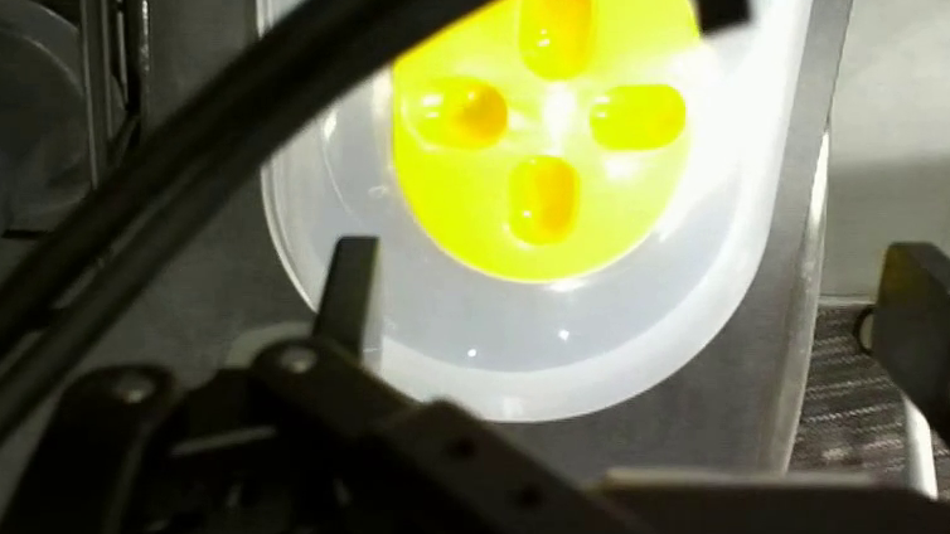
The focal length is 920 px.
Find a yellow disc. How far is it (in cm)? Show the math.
Pixel: (544, 119)
Edges: (408, 203), (679, 67)
Size in the image = √((679 − 408)² + (203 − 67)²) = 303 px
Actual size ≈ 8.9 cm
Distance = focal length × actual size ÷ size in the image = 920 × 8.9 ÷ 303 = 27.0 cm
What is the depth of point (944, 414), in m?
0.139
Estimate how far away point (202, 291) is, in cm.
40.8
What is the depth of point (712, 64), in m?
0.288
